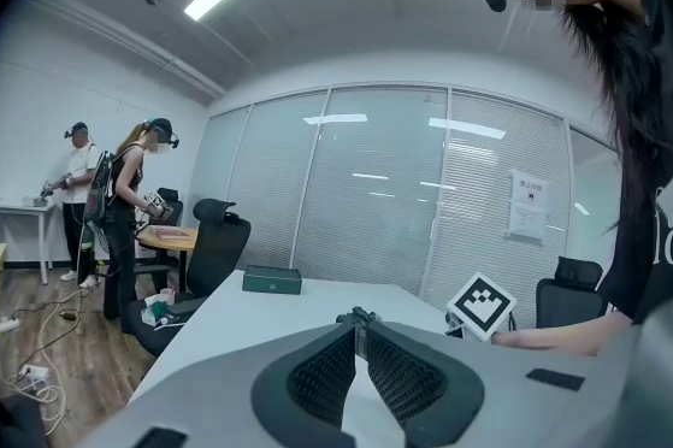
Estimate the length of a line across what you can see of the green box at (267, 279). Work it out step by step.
Real size: about 23.3 cm
Edge pixels: (243, 277), (301, 283)
Size in pixels = sqrt((301 - 243)^2 + (283 - 277)^2) = 58 px
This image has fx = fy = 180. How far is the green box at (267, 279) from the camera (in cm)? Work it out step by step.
Depth = focal length * real size / size in pixels = 180 * 23.3 / 58 = 72.3 cm
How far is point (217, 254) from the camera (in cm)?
89.0
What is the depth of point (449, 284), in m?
1.168
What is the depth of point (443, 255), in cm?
118.8
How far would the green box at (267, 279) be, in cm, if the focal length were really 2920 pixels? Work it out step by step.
Depth = focal length * real size / size in pixels = 2920 * 23.3 / 58 = 1173.0 cm
